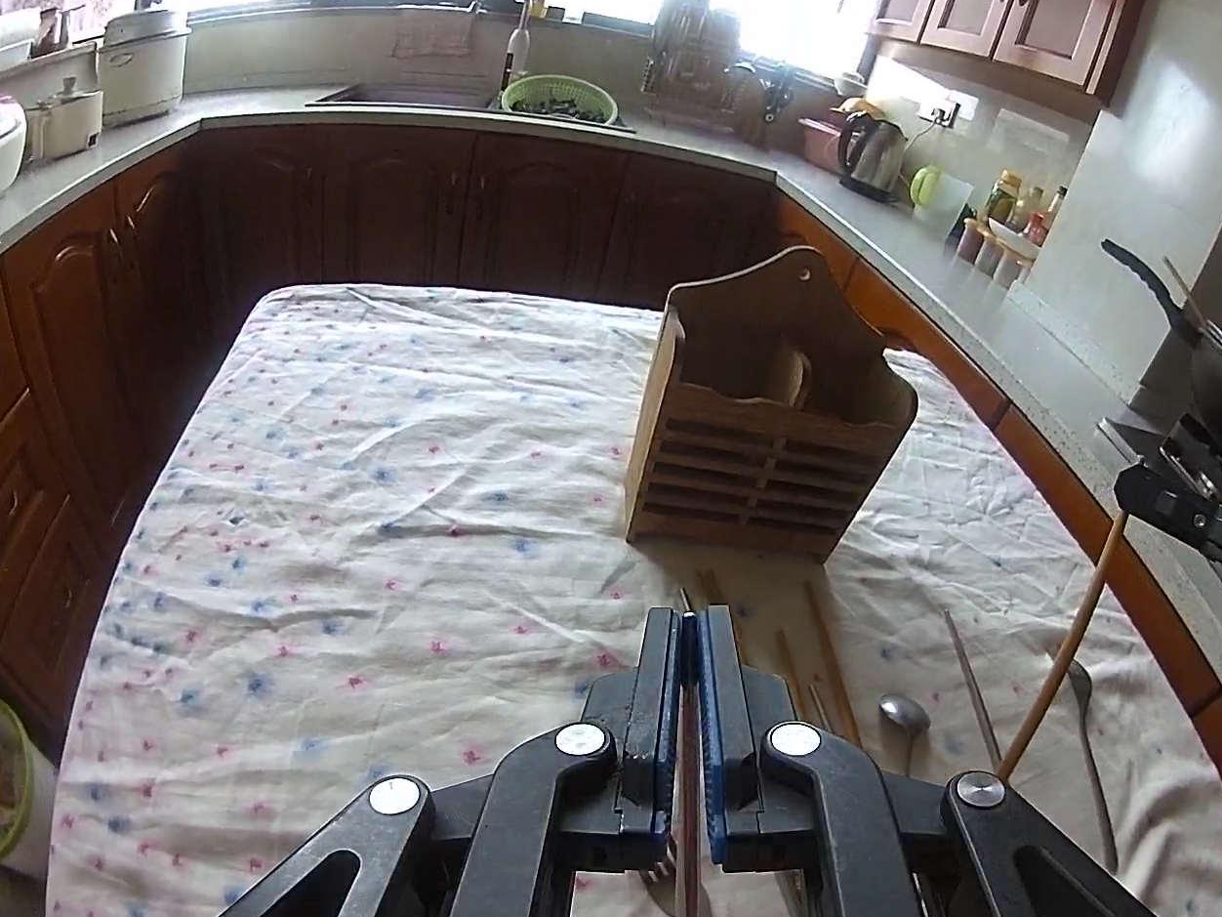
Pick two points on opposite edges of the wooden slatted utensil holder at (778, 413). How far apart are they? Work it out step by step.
Actual size ≈ 18.8 cm
Edge pixels: (760, 549), (791, 249)
Size in pixels = √((791 - 760)² + (549 - 249)²) = 302 px
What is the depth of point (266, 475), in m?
0.32
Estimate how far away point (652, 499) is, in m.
0.35
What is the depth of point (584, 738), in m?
0.07
